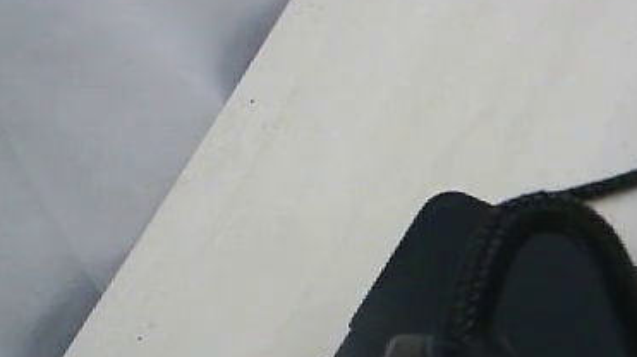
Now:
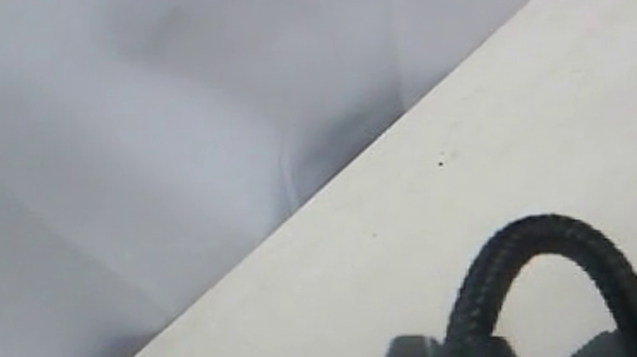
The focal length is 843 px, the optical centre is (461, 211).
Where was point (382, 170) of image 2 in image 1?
[90, 356]
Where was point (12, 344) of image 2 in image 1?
out of view
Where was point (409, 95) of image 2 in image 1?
[99, 279]
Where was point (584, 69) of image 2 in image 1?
[240, 219]
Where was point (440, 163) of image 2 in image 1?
[139, 335]
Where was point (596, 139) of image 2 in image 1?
[261, 279]
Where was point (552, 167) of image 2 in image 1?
[231, 312]
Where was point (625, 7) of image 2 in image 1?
[261, 158]
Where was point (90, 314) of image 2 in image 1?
out of view
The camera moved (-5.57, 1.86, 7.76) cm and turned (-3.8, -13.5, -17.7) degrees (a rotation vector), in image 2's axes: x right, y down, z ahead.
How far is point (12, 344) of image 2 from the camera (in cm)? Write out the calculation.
Same point in image 1: out of view, so can't triangulate
Estimated depth ≈ 37.5 cm
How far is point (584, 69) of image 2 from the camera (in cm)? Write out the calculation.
Same point in image 1: (240, 219)
Lens distortion: small
Corrected for the turn = (240, 219) rotated by (3.8, 13.5, 17.7) degrees = (456, 129)
Shift in x = 456 - 584 = -128 px
Pixels from centre = 456 - 461 = -5 px
Depth = (focal length * move right - pixels from centre * move ahead) / shift = (843 * (-5.57) - (-5) * 7.76) / (-128) = (-4695.51 - (-38.8)) / (-128) = -4656.71 / (-128) = 36.4 cm
